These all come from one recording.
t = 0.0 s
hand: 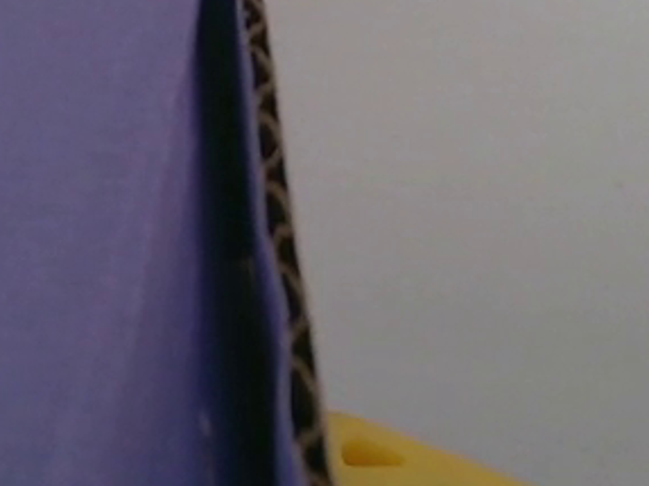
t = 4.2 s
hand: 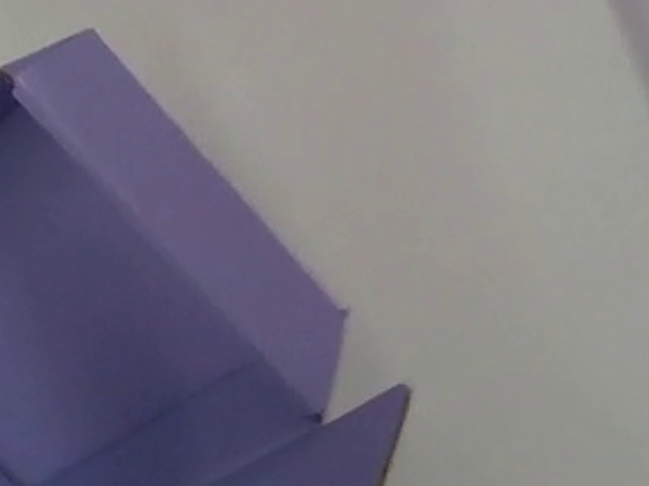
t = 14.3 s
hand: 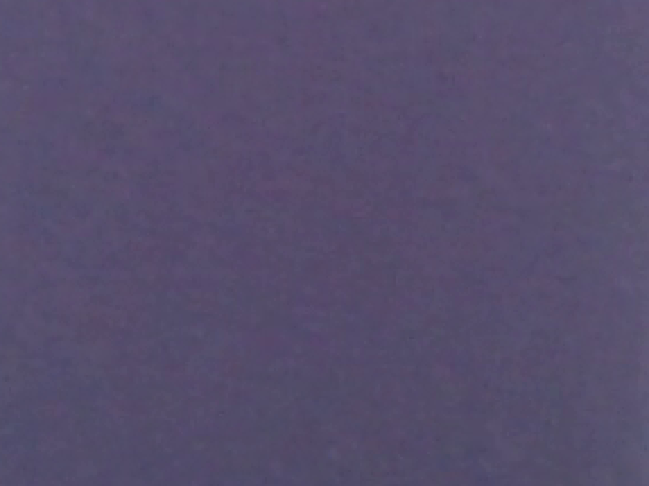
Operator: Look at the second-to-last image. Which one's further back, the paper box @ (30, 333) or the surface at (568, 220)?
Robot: the surface at (568, 220)
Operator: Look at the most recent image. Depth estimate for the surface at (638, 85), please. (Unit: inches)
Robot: 1.9in
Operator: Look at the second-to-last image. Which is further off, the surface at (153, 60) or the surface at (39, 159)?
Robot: the surface at (153, 60)
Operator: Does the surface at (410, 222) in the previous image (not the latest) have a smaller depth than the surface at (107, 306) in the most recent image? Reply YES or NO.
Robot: NO
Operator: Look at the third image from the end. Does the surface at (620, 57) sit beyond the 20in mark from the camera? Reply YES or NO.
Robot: NO
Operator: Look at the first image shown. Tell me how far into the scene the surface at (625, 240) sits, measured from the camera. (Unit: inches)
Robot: 8.9in
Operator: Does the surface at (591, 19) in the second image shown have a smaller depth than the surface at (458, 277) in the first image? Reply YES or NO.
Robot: NO
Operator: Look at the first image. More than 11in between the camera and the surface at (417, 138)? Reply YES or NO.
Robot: NO
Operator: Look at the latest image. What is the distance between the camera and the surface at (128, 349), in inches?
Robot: 1.9in
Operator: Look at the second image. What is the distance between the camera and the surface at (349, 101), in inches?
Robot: 16.8in
